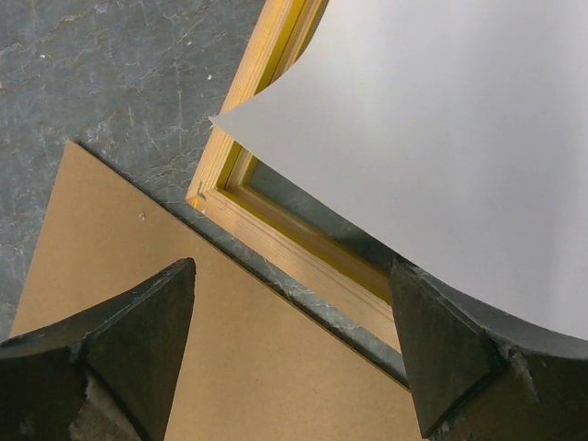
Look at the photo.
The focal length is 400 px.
Question: need distance point (528,199) to point (108,325)
Answer in centimetres.
Answer: approx. 15.2 centimeters

Question: depth of point (165,285)
Answer in centimetres.
Answer: approx. 11.4 centimeters

Question: For the log: distance between point (165,285) and point (5,136) in centimetres?
Answer: approx. 30.1 centimeters

Question: How much distance separates the camera from point (420,57) in centimetres?
Answer: approx. 17.0 centimeters

